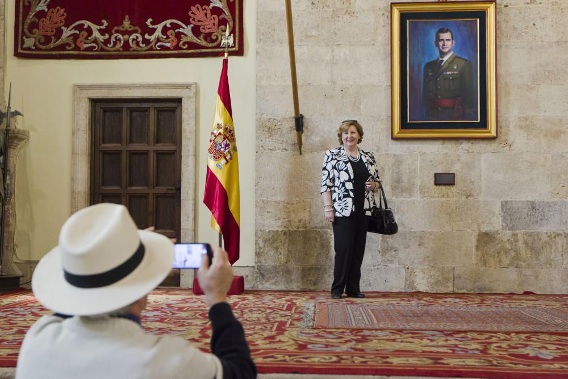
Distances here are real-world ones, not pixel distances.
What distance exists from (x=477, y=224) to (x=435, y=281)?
2.56 ft

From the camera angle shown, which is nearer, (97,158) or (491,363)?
(491,363)

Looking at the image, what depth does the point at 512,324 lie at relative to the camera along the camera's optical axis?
3.88 m

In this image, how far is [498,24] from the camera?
6383 millimetres

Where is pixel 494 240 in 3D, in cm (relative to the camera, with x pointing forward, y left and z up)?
(625, -229, -56)

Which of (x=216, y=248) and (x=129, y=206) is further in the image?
(x=129, y=206)

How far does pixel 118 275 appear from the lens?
112cm

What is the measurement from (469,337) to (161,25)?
4957 mm

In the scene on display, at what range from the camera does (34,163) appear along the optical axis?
6.69m

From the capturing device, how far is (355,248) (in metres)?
5.52

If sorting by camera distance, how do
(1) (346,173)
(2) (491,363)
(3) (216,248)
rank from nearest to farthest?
(3) (216,248)
(2) (491,363)
(1) (346,173)

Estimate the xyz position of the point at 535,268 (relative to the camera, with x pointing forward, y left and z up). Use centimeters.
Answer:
(620, -271, -85)

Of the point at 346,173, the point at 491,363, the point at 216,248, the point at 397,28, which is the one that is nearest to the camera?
the point at 216,248

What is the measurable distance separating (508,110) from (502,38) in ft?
2.63

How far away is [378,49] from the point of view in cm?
645

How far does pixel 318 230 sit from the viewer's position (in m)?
6.37

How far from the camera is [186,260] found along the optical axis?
1.33 metres

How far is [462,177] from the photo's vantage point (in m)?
6.31

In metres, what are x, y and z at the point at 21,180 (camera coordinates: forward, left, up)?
(6.69, 3.05, 0.11)

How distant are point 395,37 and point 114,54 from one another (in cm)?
322

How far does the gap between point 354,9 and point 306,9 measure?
54cm

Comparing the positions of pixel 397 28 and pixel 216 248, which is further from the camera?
pixel 397 28

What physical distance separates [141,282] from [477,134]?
5.74 m
